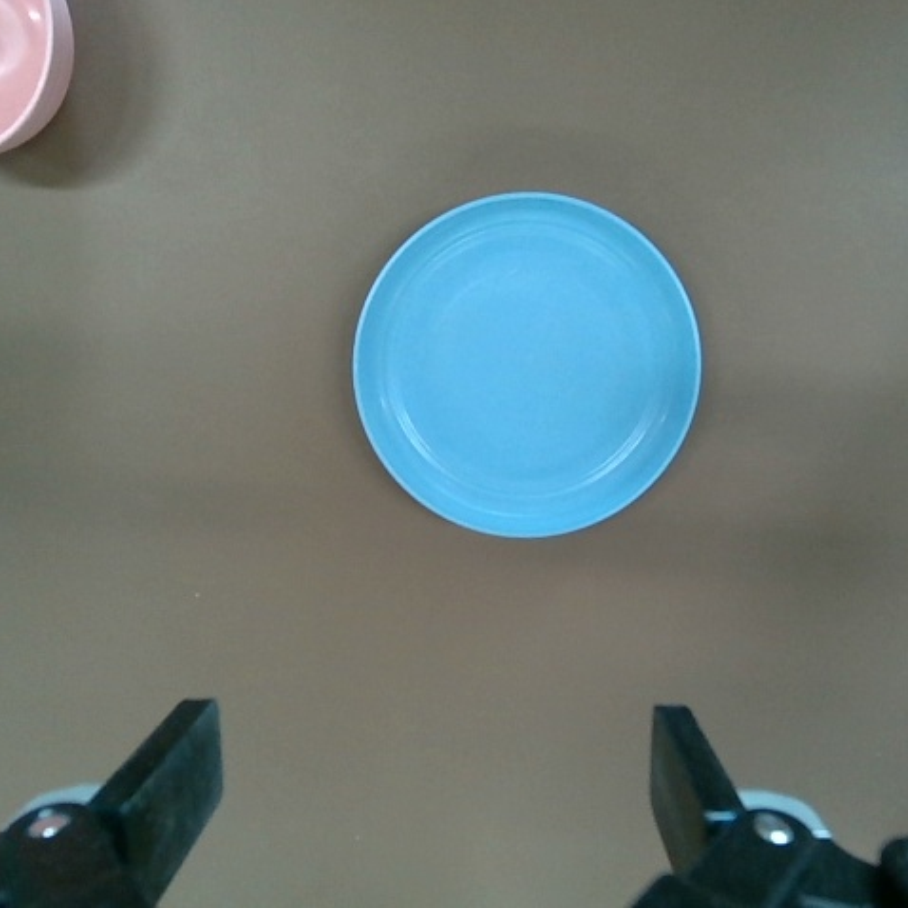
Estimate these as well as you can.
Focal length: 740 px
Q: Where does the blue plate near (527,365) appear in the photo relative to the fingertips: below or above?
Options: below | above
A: above
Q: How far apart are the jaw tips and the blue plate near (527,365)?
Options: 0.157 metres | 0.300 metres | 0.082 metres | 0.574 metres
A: 0.300 metres
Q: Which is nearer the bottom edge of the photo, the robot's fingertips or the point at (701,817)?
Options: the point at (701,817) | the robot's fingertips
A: the point at (701,817)
